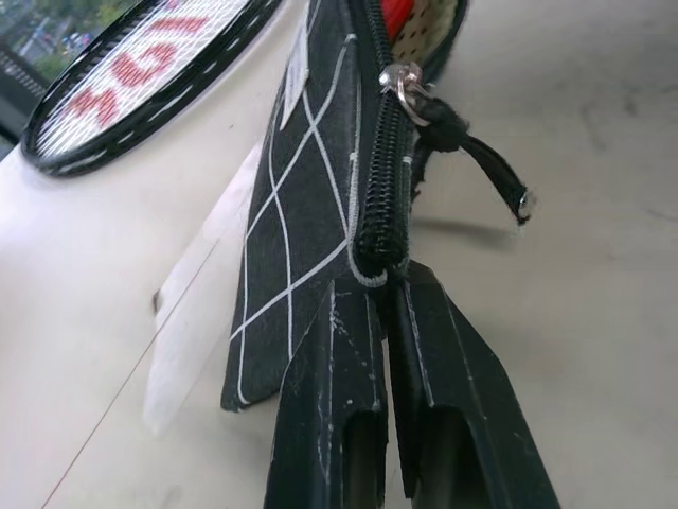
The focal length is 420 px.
Who is nearer to the camera, pixel [564, 111] or pixel [206, 122]?
Pixel [564, 111]

Which is at a greater distance from the camera, pixel [270, 241] or pixel [113, 160]?
Pixel [113, 160]

does the camera sit more than 7.9 centimetres from pixel [181, 368]
Return a boolean.
True

